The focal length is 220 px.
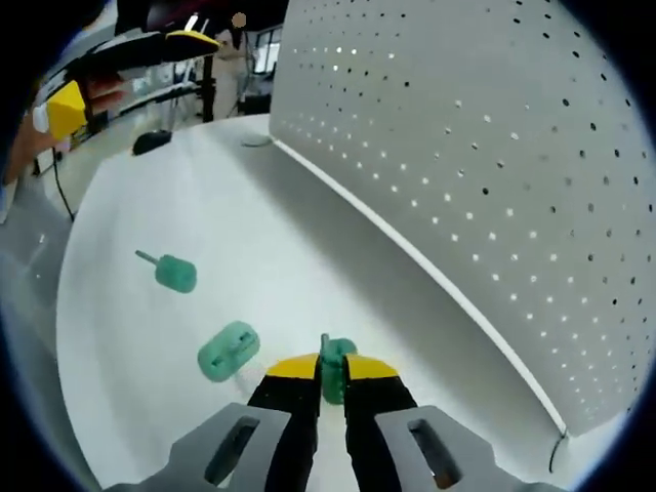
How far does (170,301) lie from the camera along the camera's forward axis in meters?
0.132

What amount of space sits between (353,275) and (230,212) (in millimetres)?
143

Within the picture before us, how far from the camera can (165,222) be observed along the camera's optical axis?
0.596 feet

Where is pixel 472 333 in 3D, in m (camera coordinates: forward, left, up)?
(0.164, -0.132, -0.076)

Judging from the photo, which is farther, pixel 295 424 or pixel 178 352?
pixel 178 352

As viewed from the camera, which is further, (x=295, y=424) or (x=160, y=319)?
(x=160, y=319)

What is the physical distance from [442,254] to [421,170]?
0.080 metres

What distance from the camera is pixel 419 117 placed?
149mm

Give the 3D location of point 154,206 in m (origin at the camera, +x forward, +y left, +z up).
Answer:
(0.194, 0.217, 0.057)

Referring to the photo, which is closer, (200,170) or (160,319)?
(160,319)

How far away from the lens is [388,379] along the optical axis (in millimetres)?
75

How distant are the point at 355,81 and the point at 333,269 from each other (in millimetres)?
199

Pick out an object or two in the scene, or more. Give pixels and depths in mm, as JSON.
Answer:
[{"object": "green hook", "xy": [333, 369], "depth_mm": 110}, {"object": "pegboard", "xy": [492, 154], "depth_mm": 115}, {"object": "desk", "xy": [308, 256], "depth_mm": 191}]

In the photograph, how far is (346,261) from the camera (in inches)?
7.71

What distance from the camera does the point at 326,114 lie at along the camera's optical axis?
231mm

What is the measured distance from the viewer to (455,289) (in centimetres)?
18.7

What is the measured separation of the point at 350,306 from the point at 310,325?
0.035 meters

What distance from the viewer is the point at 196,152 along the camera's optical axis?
300mm
